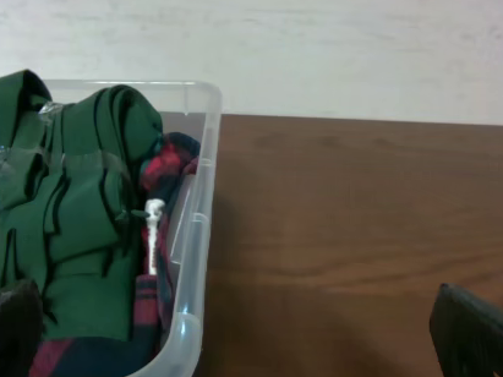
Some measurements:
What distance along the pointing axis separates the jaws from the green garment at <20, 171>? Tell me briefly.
11.3 cm more.

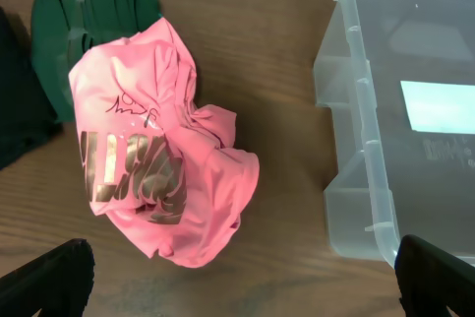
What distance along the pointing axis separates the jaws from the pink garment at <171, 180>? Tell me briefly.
15.0 cm more.

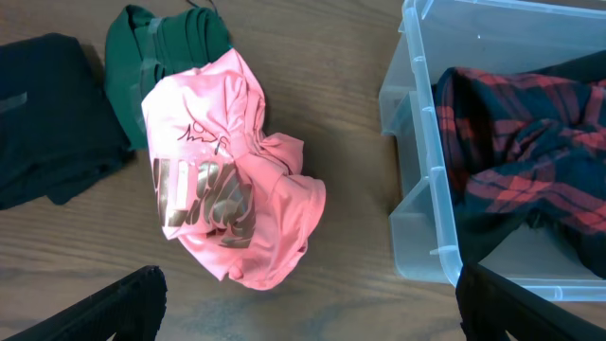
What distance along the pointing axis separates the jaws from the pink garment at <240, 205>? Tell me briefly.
15.3 cm more.

